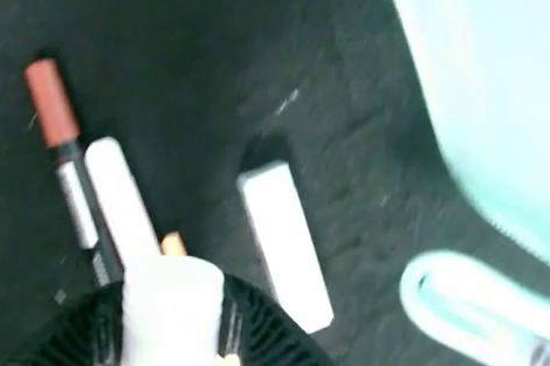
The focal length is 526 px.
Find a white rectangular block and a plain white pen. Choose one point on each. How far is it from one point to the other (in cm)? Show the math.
White rectangular block: pixel (286, 242), depth ≈ 20.1 cm
Plain white pen: pixel (121, 201), depth ≈ 19.0 cm
Gap in the image plane ≈ 6.3 cm
Depth gap = 20.1 − 19.0 = 1.1 cm
Straight-line distance = √(gap in the image plane² + depth gap²) = √(6.3² + 1.1²) = 6.4 cm
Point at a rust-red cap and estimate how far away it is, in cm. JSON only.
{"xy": [53, 104], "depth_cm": 18.3}
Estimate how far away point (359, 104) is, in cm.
20.5
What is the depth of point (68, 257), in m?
0.197
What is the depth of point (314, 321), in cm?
20.8
